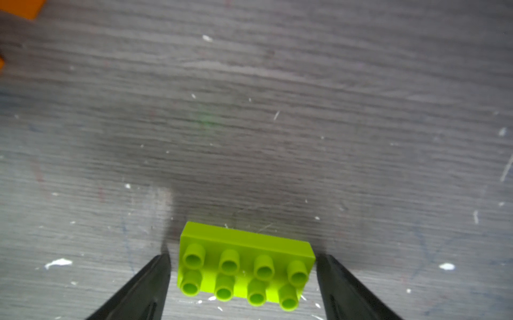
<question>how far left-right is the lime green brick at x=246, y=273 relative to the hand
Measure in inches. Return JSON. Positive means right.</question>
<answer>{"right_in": -0.1}</answer>
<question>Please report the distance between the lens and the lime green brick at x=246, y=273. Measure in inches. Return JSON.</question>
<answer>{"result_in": 3.3}</answer>
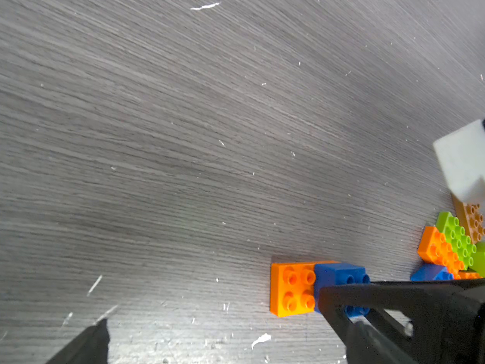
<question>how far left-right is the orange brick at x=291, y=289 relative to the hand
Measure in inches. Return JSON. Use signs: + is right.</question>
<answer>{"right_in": 1.9}</answer>
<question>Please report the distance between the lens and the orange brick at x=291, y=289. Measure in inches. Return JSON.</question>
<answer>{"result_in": 7.0}</answer>
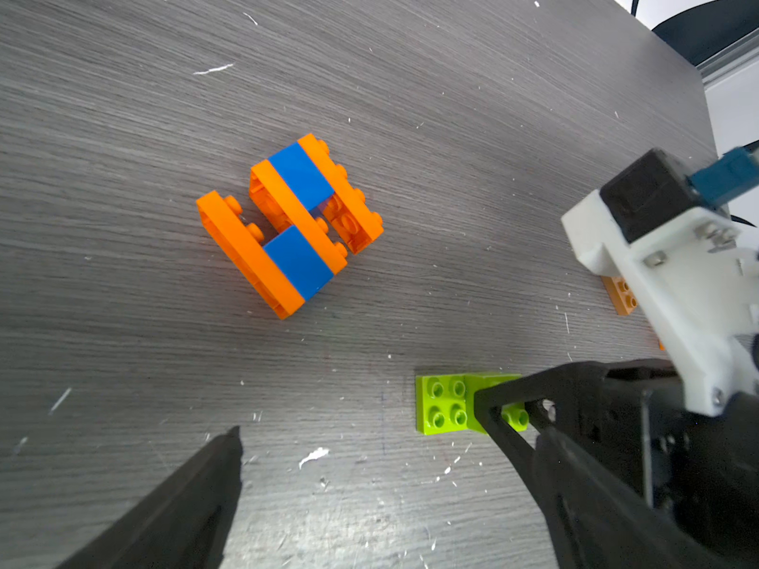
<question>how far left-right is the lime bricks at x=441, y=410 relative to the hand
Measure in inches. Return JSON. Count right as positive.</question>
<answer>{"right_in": 1.5}</answer>
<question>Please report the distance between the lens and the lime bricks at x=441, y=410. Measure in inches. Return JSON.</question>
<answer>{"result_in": 7.7}</answer>
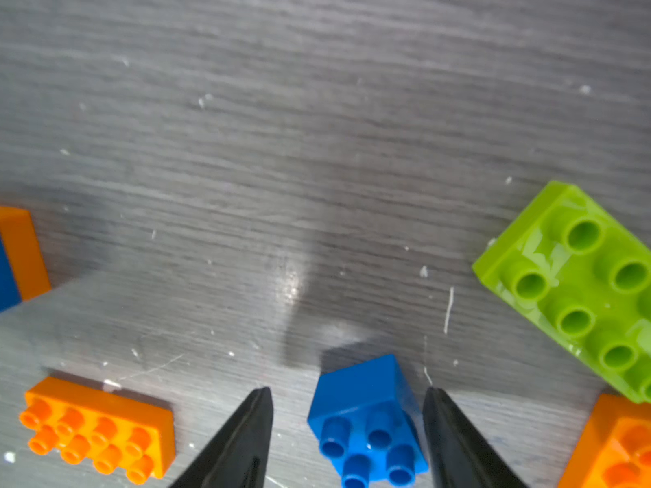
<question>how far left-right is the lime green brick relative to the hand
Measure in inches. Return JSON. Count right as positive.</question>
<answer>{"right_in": 2.5}</answer>
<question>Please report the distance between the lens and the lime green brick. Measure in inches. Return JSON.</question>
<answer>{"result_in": 2.8}</answer>
